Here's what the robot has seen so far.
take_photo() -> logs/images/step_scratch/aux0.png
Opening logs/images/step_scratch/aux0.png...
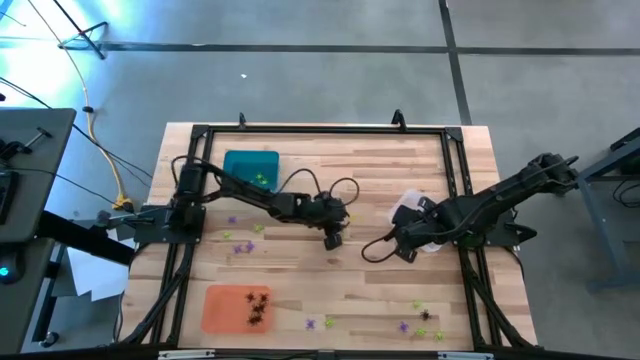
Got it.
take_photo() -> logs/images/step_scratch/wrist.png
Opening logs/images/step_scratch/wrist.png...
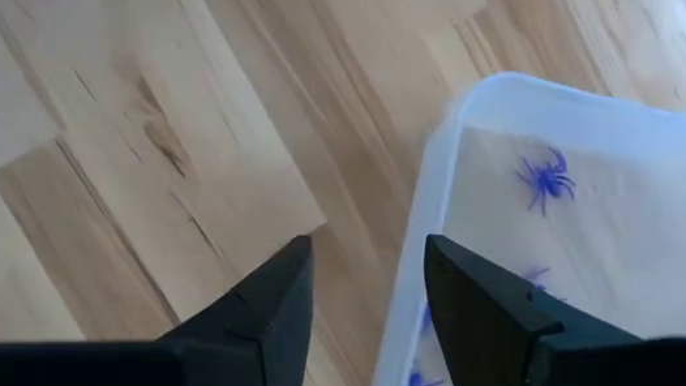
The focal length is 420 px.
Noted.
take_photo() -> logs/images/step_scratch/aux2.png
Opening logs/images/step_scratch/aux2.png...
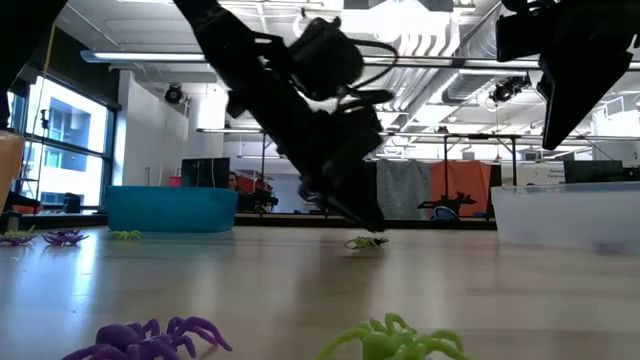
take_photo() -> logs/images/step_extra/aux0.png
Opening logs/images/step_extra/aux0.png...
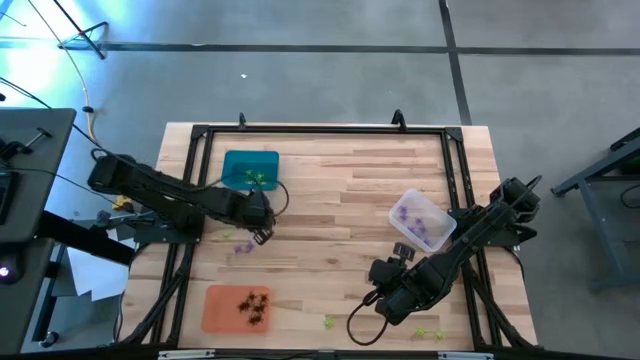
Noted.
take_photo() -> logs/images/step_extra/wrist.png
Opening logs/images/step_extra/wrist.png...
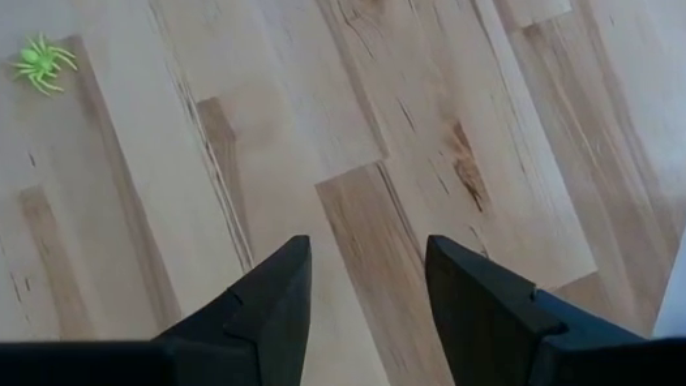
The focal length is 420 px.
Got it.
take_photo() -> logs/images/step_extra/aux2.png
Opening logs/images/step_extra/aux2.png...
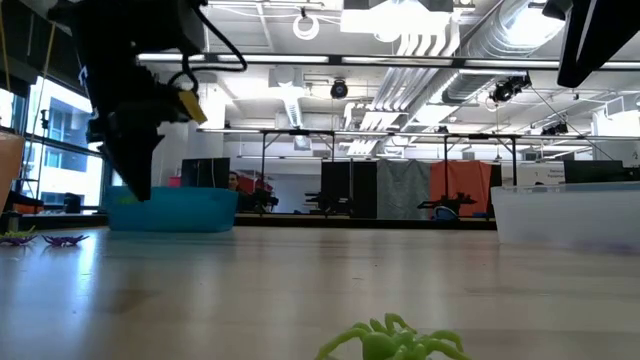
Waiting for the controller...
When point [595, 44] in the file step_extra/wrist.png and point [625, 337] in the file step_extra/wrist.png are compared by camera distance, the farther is point [595, 44] in the file step_extra/wrist.png.
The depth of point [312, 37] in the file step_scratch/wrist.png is 8.3 inches.
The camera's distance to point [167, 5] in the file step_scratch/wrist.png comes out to 8.0 inches.
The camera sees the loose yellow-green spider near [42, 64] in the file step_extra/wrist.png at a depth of 8.5 inches.
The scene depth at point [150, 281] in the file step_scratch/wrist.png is 8.2 inches.
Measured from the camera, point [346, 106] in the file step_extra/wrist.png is 9.1 inches away.
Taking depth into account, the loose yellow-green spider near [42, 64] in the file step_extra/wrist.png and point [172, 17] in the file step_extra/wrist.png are 2.8 inches apart.
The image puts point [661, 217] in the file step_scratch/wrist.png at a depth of 9.0 inches.
